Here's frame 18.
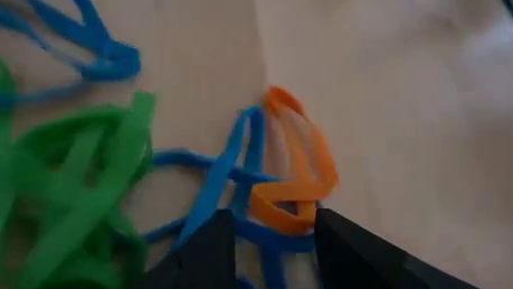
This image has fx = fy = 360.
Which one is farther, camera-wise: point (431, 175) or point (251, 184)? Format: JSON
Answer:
{"result": "point (431, 175)"}
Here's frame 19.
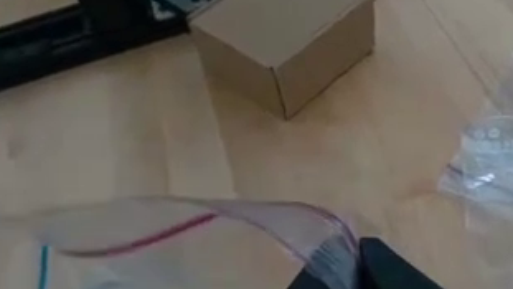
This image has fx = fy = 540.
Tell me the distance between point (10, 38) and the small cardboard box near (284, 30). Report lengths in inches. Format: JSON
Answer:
{"result_in": 11.6}
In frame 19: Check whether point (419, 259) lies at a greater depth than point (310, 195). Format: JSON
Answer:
{"result": false}
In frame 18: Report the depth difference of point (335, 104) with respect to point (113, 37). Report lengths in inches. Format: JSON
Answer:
{"result_in": 1.3}
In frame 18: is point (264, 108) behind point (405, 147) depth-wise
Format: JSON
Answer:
{"result": false}
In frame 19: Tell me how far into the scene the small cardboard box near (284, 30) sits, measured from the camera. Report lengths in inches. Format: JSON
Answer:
{"result_in": 15.7}
